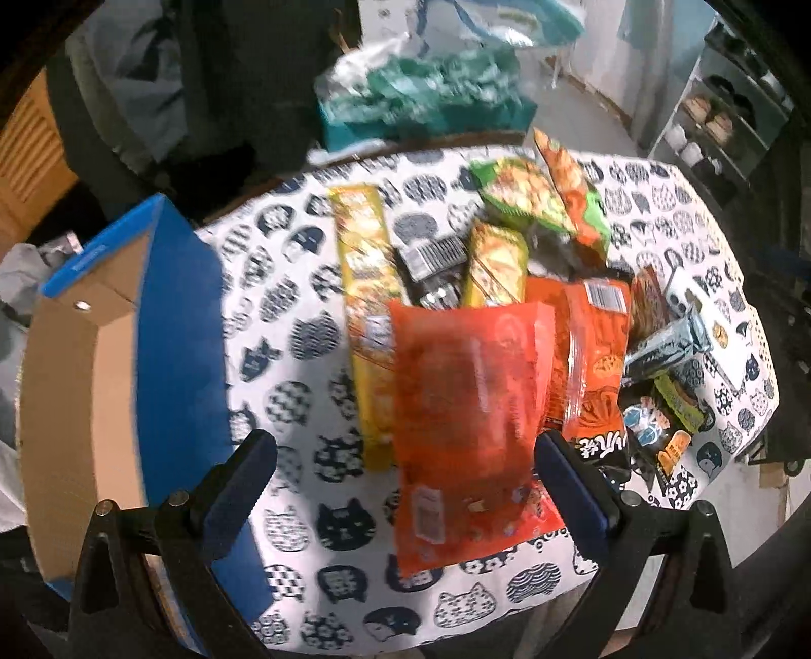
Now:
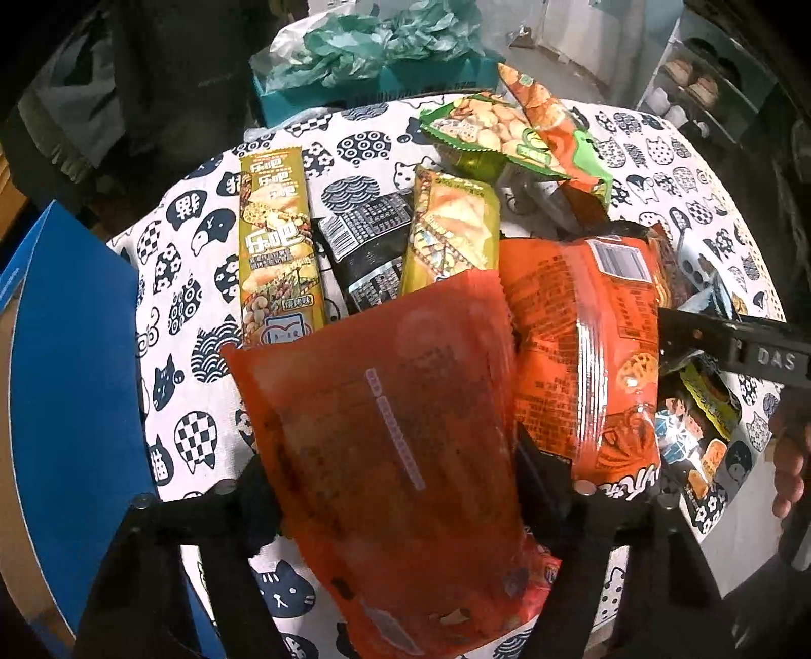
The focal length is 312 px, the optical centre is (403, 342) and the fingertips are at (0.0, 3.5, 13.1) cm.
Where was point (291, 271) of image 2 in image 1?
[381, 285]
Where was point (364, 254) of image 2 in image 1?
[434, 278]
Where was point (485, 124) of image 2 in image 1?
[522, 191]
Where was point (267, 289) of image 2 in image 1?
[366, 296]
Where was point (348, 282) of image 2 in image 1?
[421, 296]
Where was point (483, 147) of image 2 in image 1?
[520, 209]
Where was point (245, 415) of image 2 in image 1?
[338, 385]
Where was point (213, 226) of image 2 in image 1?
[307, 240]
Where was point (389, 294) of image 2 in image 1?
[450, 307]
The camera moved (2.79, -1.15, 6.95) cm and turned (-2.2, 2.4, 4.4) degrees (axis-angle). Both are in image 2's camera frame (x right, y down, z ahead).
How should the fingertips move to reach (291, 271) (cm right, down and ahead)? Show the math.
Same point in image 1: (381, 285)
Lens distortion: too large to triangulate
Depth by eye ≈ 14.1 cm
Right of the camera ≈ -5.4 cm
Down from the camera ≈ -3.4 cm
Offset = (right, down, depth) − fingertips = (-5.4, -3.4, 14.1) − (0.0, 3.5, 13.1) = (-5.4, -6.9, 1.0) cm
Between the fingers? no
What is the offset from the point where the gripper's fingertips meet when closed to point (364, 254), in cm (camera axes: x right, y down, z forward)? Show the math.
Same point in image 1: (434, 278)
Lens distortion: small
Corrected for the turn = (434, 278) rotated by (2.2, -2.4, -4.4) degrees = (416, 264)
Parallax in x = 416 − 364 = 52 px
Pixels from centre = 416 − 403 = 13 px
Depth = (focal length × move right − pixels from centre × move ahead) ÷ parallax = (312 × 2.79 − 13 × 6.95) ÷ 52 = (870.48 − 90.35) ÷ 52 = 780.13 ÷ 52 = 15.0 cm
Right of the camera ≈ -1.9 cm
Down from the camera ≈ -4.4 cm
Offset = (right, down, depth) − fingertips = (-1.9, -4.4, 15.0) − (0.0, 3.5, 13.1) = (-1.9, -7.9, 1.9) cm
Between the fingers? no
